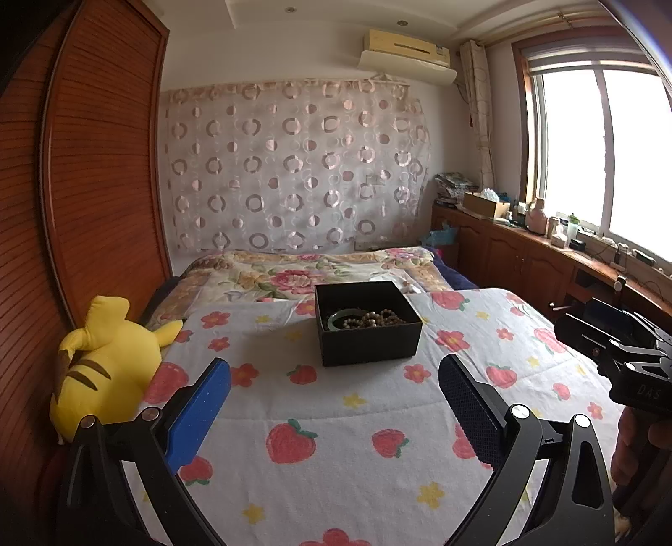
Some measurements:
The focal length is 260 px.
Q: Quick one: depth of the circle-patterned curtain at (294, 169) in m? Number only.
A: 1.91
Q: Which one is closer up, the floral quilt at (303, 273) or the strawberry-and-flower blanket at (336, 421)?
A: strawberry-and-flower blanket
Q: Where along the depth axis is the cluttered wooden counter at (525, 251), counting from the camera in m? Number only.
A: 1.26
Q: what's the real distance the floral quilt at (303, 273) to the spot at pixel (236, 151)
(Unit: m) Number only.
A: 1.28
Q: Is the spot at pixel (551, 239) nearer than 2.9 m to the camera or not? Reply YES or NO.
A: YES
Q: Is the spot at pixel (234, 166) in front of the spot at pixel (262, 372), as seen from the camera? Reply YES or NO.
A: NO
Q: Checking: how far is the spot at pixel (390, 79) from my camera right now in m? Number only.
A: 1.68
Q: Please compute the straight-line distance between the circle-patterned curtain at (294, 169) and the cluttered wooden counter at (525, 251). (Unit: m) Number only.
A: 1.78
